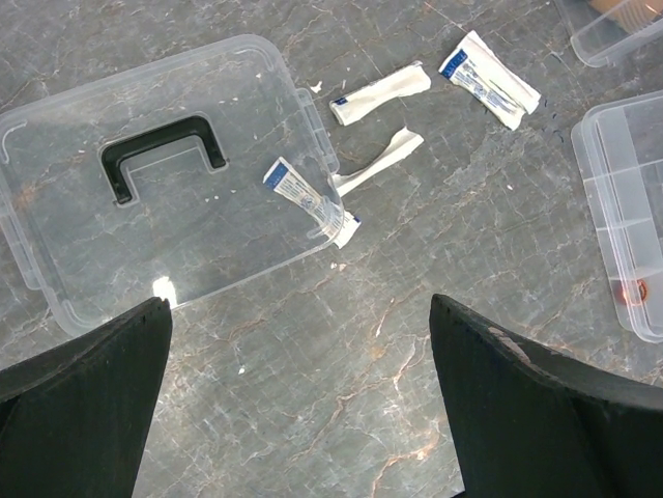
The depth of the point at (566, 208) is 40cm.
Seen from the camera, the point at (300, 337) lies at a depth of 35cm.
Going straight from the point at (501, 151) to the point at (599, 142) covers 8cm.
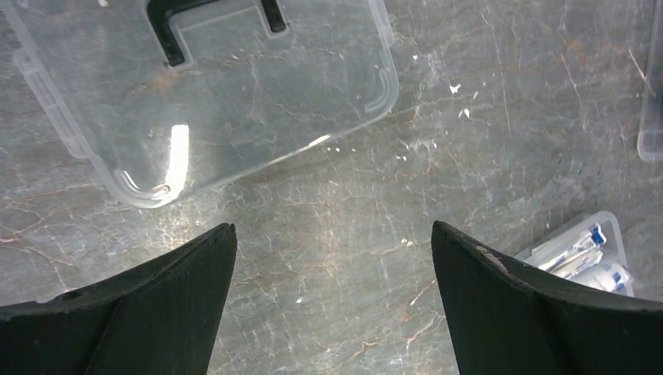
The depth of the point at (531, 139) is 33cm.
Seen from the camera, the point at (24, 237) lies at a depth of 22cm.
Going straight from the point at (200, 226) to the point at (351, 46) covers 18cm.
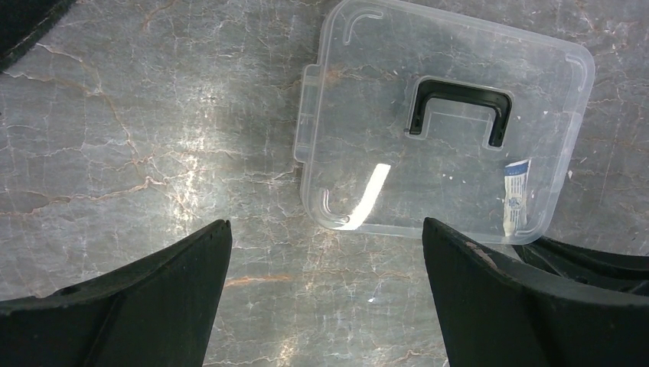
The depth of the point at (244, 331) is 29cm.
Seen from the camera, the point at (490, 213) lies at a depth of 30cm.
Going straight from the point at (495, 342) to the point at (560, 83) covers 28cm.
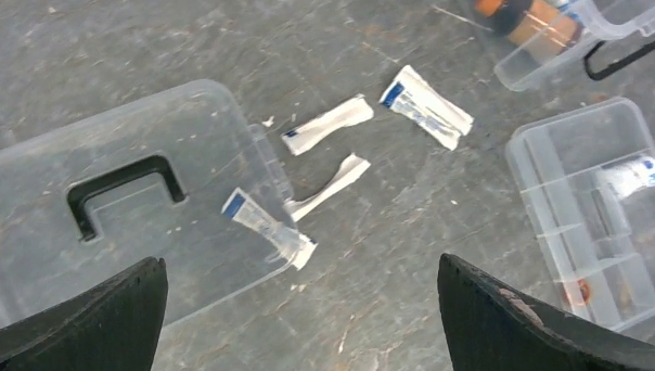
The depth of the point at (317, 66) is 43cm.
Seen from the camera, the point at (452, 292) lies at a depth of 13cm.
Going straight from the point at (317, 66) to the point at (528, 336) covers 37cm.
